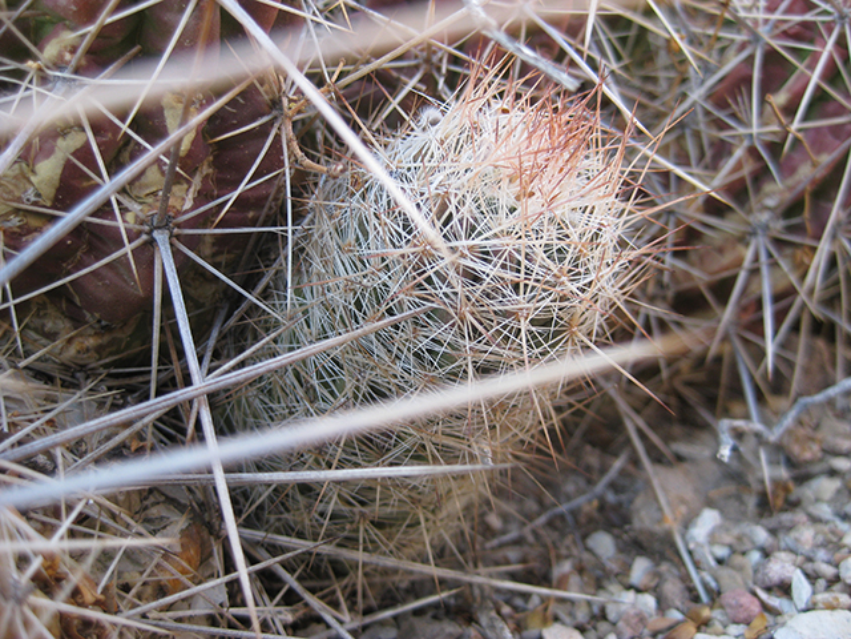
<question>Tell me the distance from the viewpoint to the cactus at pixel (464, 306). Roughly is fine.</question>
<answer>4 in</answer>
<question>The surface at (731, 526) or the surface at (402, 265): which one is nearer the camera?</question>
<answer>the surface at (402, 265)</answer>
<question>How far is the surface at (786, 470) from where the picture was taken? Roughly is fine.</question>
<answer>6 in</answer>
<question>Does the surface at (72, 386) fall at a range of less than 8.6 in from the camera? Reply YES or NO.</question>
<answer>YES</answer>
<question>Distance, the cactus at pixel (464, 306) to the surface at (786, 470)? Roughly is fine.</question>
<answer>3 in</answer>
